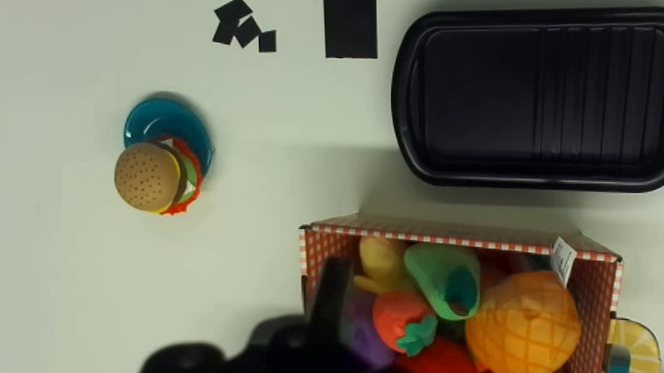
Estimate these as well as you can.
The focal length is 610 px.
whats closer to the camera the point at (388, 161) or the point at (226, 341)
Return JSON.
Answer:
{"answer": "point at (388, 161)"}
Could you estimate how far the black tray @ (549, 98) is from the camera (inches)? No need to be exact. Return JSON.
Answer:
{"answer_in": 20}
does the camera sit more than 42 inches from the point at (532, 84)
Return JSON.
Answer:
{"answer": false}
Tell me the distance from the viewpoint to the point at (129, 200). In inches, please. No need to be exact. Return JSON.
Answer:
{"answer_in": 24}
